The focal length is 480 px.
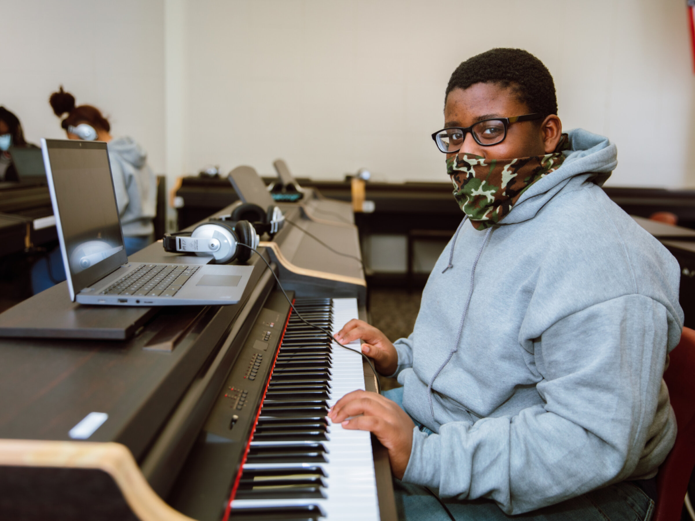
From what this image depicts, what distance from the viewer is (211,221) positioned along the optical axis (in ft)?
4.13

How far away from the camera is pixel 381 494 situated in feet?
2.16

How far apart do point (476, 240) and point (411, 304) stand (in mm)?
2836

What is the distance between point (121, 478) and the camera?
444 millimetres

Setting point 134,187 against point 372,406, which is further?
point 134,187

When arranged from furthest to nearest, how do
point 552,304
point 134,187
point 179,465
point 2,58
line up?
point 134,187
point 2,58
point 552,304
point 179,465

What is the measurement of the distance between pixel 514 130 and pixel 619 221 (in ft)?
0.80

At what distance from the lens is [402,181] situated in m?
4.33

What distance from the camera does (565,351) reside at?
0.72 m

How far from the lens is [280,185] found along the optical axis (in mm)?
2928

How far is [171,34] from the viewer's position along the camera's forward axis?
394cm

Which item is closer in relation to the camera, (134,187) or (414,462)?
(414,462)

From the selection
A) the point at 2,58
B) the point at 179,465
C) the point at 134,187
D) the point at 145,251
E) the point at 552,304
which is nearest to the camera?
the point at 179,465

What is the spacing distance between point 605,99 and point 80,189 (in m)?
4.48

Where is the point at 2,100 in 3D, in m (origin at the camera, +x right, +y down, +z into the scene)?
(-1.28, -0.59, 1.76)

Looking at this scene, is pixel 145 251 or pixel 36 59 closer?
pixel 145 251

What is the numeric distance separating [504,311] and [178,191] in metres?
3.26

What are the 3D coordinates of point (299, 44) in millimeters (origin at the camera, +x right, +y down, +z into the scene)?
(-408, -1852, 4070)

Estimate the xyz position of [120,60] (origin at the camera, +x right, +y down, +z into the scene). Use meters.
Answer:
(-1.47, -1.30, 3.08)

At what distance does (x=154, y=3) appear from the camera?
372cm

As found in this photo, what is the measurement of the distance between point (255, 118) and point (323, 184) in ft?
2.90

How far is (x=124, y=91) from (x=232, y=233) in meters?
2.40

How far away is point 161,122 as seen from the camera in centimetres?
390
